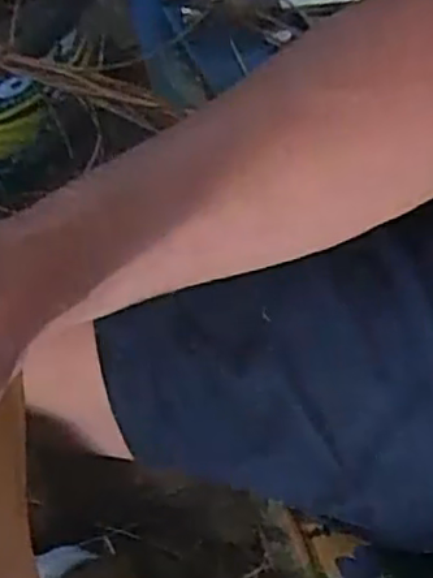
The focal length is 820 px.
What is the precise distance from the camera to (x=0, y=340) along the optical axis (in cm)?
25.5

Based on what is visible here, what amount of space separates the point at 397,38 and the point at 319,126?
0.051 metres

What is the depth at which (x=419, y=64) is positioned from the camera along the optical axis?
33.0cm

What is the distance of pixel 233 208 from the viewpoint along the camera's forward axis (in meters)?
0.308

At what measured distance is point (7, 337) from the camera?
0.256m

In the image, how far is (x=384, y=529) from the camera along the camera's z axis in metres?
0.434

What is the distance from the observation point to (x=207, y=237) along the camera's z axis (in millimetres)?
311

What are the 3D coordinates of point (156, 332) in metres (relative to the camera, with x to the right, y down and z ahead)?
(-0.029, 0.021, 0.383)

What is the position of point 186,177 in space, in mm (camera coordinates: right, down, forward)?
(-11, -39, 301)

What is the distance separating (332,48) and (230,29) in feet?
1.378

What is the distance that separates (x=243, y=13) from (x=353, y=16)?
409 millimetres

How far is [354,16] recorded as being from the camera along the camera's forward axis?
0.344 m

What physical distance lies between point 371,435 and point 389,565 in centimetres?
9.8

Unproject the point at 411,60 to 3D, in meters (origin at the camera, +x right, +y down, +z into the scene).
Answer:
(0.074, -0.086, 0.331)

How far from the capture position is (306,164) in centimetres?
31.7

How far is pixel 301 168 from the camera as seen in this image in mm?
316
